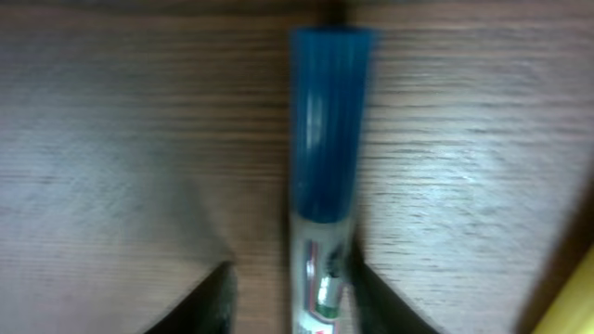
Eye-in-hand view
fingertip centering move for the yellow highlighter @ 568,319 = right: 8.1 cm, down: 0.7 cm
camera-to-yellow highlighter @ 568,319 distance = 8.8 cm
